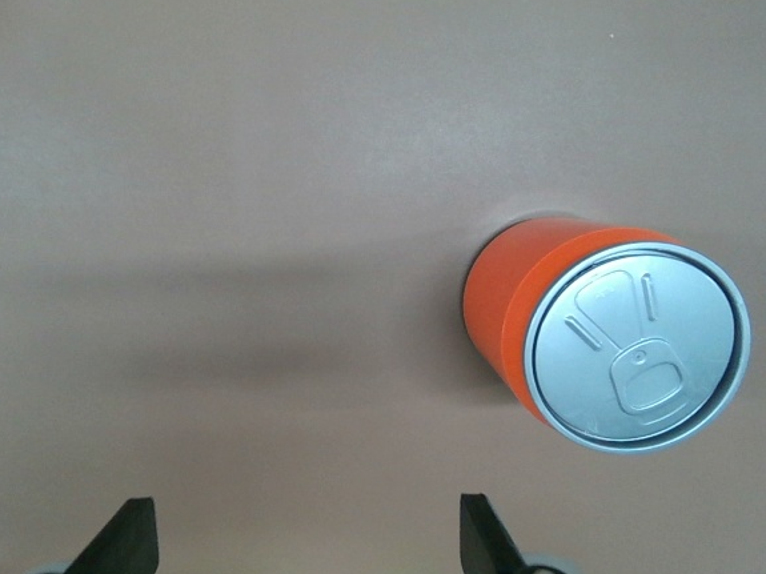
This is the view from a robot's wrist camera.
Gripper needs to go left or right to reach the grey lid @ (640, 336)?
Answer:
Right.
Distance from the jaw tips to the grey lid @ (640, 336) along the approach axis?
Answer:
21.6 centimetres.
